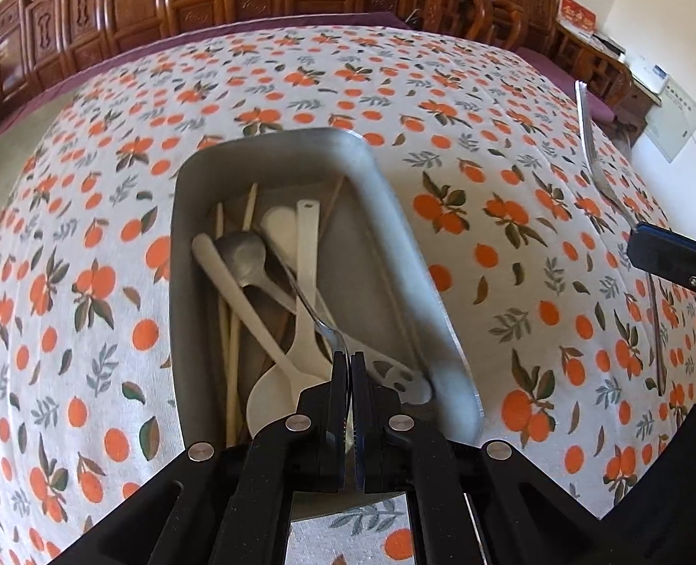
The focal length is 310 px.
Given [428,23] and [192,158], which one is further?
[428,23]

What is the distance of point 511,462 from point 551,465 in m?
0.15

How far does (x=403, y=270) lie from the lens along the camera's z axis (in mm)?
175

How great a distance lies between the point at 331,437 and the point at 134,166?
30.5cm

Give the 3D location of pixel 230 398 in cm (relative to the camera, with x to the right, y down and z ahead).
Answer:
(-6.3, 6.1, 14.9)

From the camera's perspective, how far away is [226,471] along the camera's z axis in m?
0.07

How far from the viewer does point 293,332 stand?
170 millimetres

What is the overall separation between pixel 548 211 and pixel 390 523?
294mm

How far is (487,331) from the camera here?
19.2cm

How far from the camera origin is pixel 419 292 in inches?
6.12

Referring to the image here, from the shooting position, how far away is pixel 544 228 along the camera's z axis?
0.24 meters

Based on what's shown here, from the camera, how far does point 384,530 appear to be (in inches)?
5.12

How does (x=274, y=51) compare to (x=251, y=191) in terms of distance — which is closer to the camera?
(x=251, y=191)

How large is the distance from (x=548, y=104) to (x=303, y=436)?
2.008 feet

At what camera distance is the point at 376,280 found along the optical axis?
0.20m

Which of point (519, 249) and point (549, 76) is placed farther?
point (549, 76)

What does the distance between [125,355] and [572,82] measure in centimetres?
149.0

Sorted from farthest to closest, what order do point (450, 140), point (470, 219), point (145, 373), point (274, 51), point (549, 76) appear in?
point (549, 76) → point (274, 51) → point (450, 140) → point (470, 219) → point (145, 373)

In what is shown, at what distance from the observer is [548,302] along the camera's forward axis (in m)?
0.21

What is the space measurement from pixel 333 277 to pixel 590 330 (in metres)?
0.21

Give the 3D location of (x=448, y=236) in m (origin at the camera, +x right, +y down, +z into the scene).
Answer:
(0.076, -0.035, 0.226)

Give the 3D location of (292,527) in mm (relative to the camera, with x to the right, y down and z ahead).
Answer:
(-30, 131, 127)

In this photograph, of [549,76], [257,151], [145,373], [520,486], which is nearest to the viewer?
[520,486]
